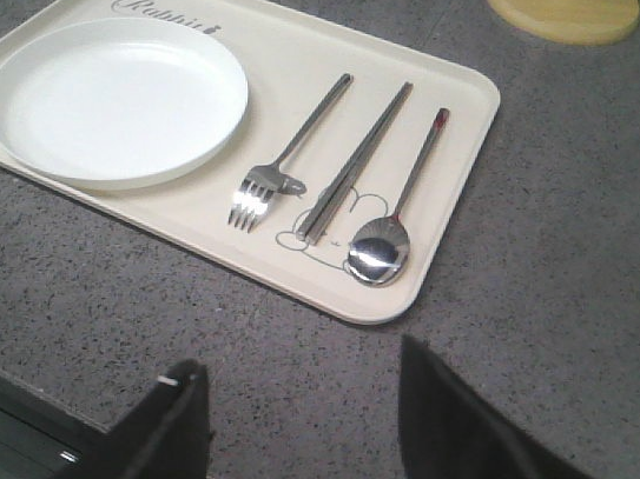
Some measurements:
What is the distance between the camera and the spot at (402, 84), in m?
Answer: 0.483 m
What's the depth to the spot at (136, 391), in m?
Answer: 0.305 m
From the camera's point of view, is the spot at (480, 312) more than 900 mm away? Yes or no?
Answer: no
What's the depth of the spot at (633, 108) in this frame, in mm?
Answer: 494 mm
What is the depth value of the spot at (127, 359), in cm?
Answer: 31.5 cm
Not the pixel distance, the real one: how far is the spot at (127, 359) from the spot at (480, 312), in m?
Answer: 0.207 m
